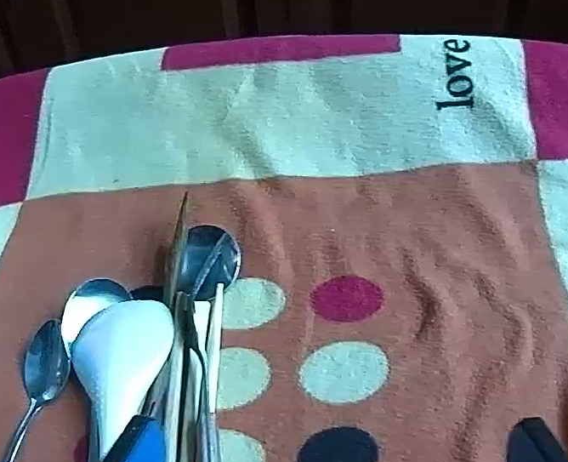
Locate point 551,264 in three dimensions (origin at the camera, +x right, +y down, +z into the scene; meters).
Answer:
(0.143, 0.015, 0.256)

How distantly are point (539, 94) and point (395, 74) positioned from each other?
0.097 m

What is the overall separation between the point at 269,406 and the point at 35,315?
0.146 meters

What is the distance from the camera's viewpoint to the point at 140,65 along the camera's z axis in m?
0.345

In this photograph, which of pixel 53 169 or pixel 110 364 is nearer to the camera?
pixel 110 364

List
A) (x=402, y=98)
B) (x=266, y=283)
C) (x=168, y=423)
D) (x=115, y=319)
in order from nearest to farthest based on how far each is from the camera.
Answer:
1. (x=168, y=423)
2. (x=115, y=319)
3. (x=266, y=283)
4. (x=402, y=98)

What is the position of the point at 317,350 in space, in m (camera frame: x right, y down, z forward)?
(0.015, 0.055, 0.237)

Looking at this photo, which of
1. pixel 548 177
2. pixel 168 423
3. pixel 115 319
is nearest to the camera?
pixel 168 423

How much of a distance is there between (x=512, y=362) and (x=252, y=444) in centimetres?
12.3

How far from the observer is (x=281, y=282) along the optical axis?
26.6cm

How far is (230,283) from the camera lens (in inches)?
10.53

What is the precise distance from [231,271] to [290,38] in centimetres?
17.0

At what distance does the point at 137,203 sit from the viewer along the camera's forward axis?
12.47 inches

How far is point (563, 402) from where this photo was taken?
20.2 cm

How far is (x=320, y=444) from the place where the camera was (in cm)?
20.5

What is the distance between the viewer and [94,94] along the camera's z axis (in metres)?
0.346

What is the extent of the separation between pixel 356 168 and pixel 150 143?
135mm

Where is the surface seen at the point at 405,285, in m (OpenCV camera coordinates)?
(0.061, 0.027, 0.257)

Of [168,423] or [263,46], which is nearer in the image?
[168,423]

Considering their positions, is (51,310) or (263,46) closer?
(51,310)

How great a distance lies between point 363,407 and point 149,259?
0.145 m

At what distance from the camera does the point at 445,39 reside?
0.325 m

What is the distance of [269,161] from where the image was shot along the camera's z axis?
1.045 feet
